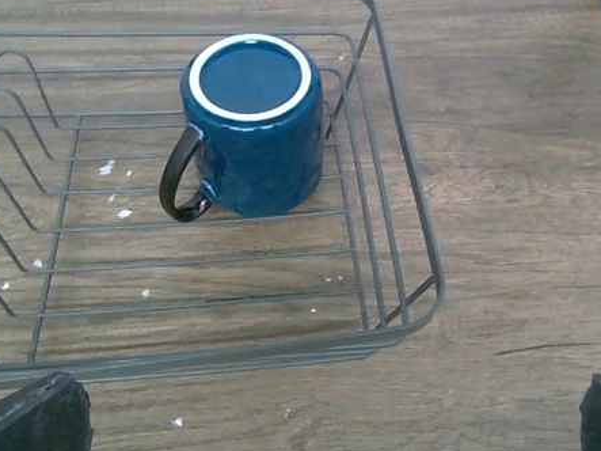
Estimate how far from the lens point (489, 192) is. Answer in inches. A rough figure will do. 16
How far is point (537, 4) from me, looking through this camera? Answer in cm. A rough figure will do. 55
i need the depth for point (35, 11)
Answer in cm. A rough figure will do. 50
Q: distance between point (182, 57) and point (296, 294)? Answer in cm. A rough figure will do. 25
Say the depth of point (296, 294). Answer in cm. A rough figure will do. 35
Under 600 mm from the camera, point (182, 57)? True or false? True
